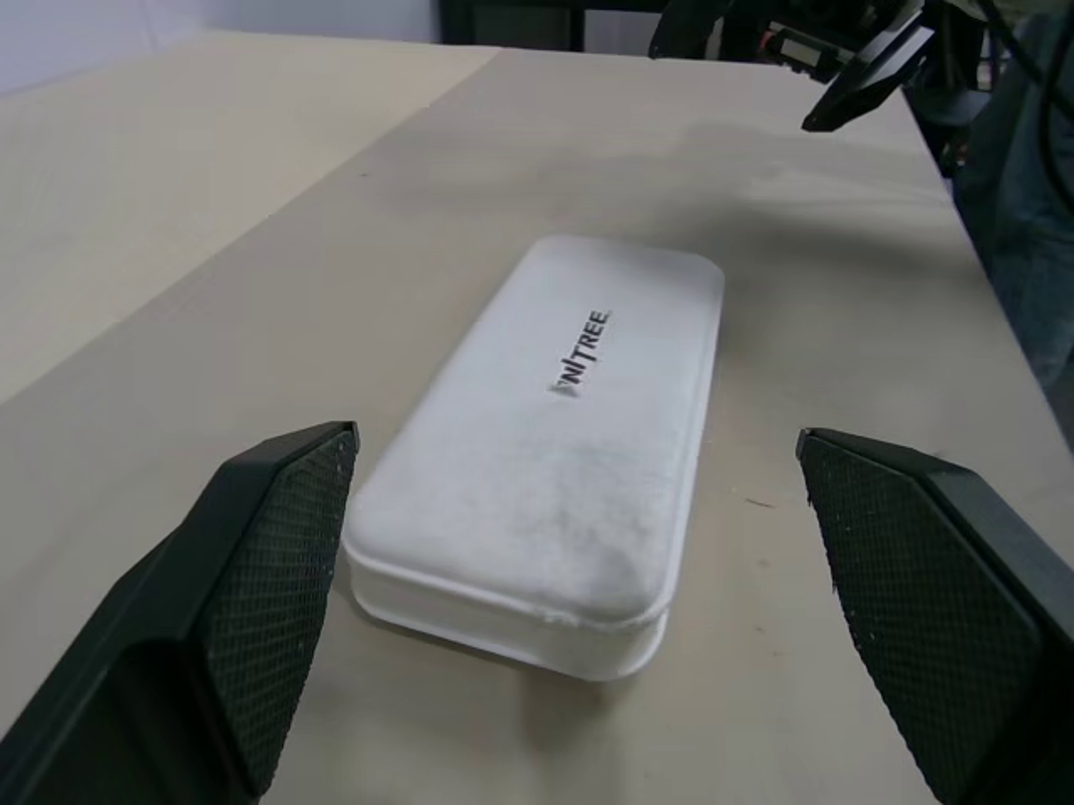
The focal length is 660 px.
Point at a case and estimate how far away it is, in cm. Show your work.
Position in the image: (554, 420)
Endpoints: (415, 409), (694, 482)
Size in pixels = √((694 - 415)² + (482 - 409)²) = 288 px
Physical size ≈ 8.3 cm
Depth = focal length × physical size / size in pixels = 660 × 8.3 / 288 = 19.0 cm
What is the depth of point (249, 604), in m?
0.065
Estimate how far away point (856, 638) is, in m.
0.086
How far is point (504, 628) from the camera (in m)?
0.154
